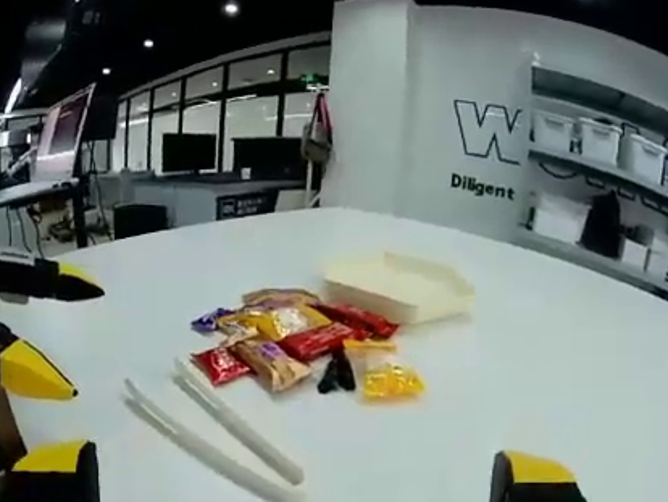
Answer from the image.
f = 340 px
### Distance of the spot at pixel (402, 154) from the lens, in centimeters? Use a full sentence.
The estimated depth of the spot at pixel (402, 154) from the camera is 263.4 cm.

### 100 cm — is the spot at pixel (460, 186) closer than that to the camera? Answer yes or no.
No

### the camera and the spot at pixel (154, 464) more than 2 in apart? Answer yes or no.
Yes

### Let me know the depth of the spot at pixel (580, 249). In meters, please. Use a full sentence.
From the viewpoint of this photo, the spot at pixel (580, 249) is 1.761 m away.

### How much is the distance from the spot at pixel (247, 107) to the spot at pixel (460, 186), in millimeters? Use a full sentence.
The direct distance between the spot at pixel (247, 107) and the spot at pixel (460, 186) works out to 2716 mm.

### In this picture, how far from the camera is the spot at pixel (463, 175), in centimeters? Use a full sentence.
Looking through the camera, the spot at pixel (463, 175) is about 264.2 cm away.

